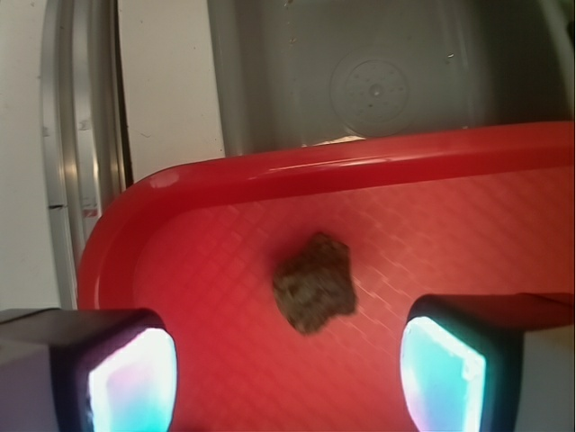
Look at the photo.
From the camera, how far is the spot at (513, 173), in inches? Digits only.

5.1

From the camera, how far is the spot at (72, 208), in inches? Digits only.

5.5

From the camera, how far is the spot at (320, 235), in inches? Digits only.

4.9

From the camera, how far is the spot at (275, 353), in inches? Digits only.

5.4

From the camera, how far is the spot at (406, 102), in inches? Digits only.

5.4

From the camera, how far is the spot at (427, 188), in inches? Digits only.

5.2

